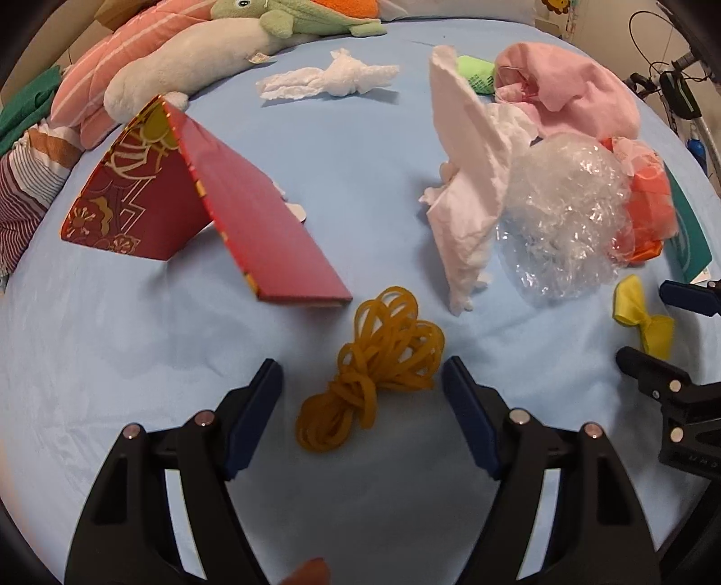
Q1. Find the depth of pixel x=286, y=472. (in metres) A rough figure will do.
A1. about 0.10 m

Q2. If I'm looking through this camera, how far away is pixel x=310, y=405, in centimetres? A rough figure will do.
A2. about 10 cm

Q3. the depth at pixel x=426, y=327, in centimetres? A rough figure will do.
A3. about 11 cm

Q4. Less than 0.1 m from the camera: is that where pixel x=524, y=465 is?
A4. yes

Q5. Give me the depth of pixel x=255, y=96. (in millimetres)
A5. about 208 mm

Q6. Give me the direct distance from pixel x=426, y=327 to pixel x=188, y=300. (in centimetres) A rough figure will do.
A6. about 12 cm

